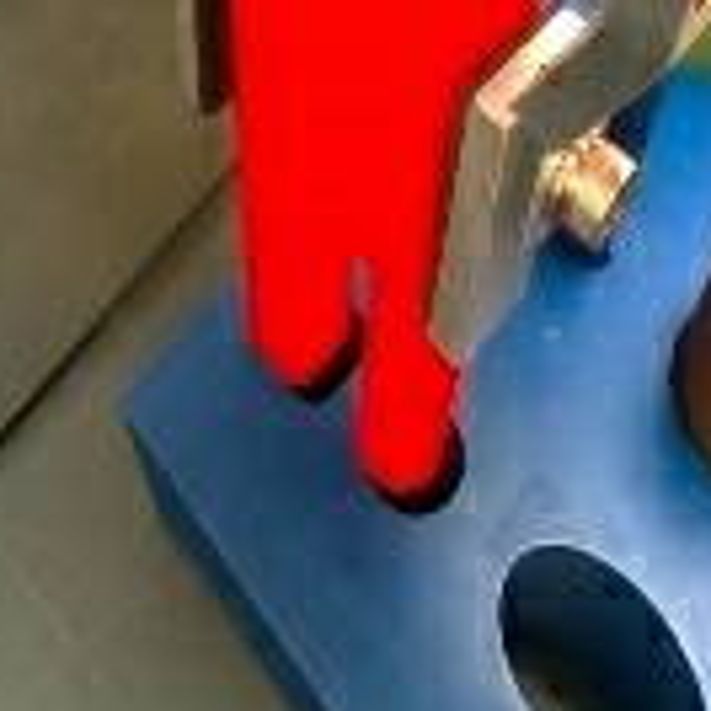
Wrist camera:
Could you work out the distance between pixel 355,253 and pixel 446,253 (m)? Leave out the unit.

0.026

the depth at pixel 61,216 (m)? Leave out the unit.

0.251

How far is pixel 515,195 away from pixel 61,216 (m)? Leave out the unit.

0.177

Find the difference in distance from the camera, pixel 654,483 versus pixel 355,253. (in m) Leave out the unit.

0.041

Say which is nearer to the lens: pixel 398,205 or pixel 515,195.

pixel 515,195

